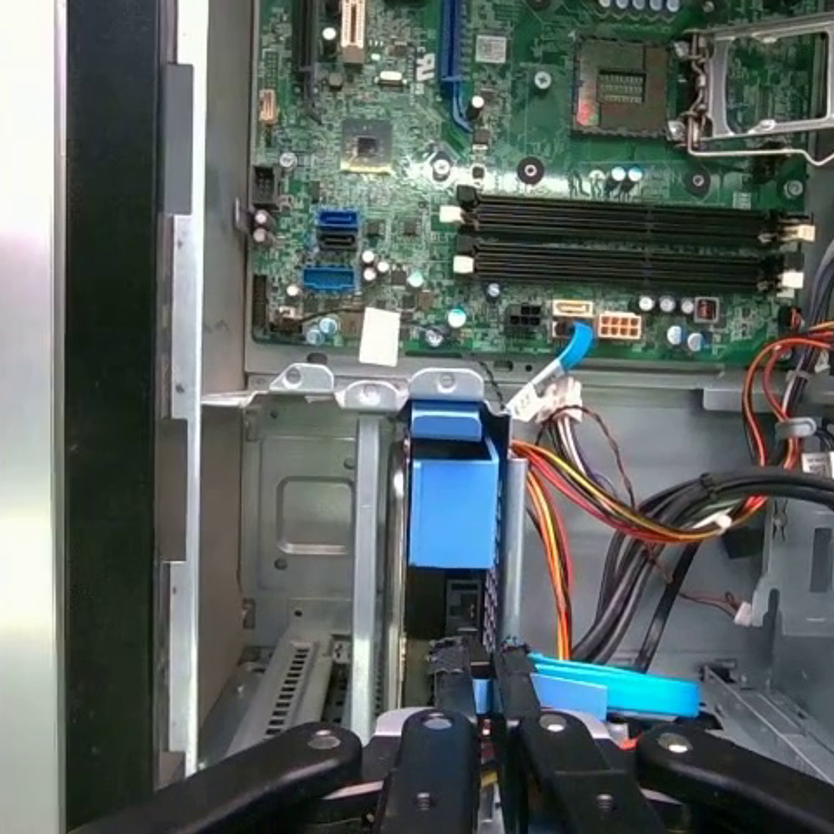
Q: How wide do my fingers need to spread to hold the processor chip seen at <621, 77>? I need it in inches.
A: Approx. 1.6 inches
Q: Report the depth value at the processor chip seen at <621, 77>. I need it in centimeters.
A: Approx. 30.7 centimeters
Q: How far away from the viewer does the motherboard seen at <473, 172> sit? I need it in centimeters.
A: Approx. 30.5 centimeters
